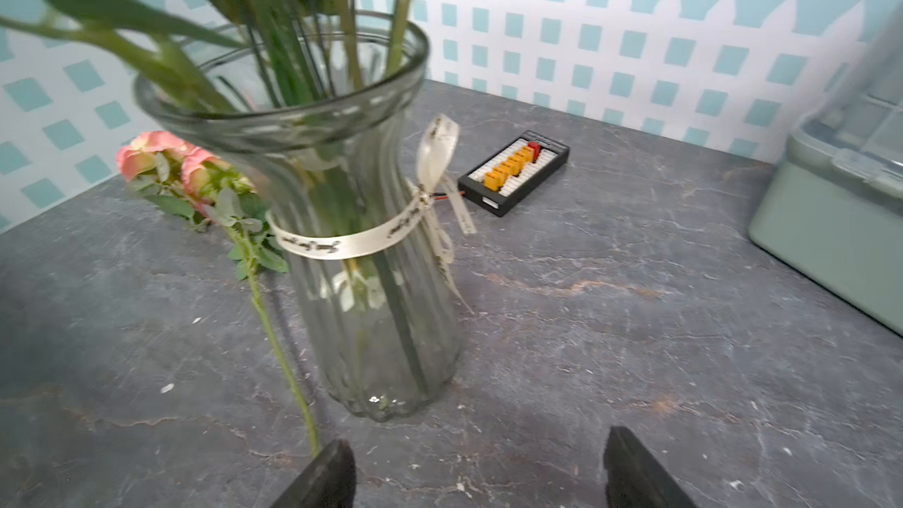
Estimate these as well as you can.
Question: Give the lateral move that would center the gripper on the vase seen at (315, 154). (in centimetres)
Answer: 5.7 centimetres to the left

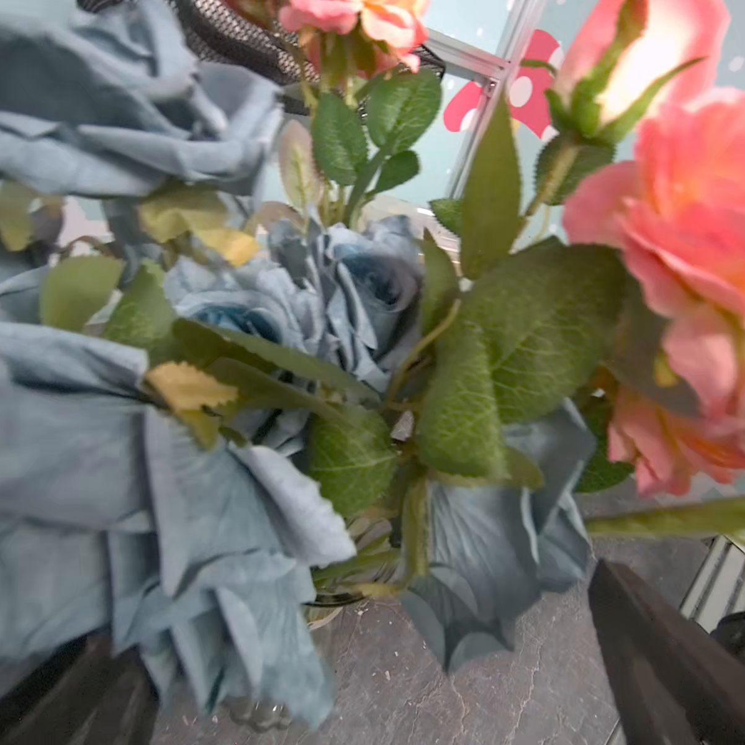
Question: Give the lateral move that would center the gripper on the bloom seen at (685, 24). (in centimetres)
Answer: 10.6 centimetres to the right

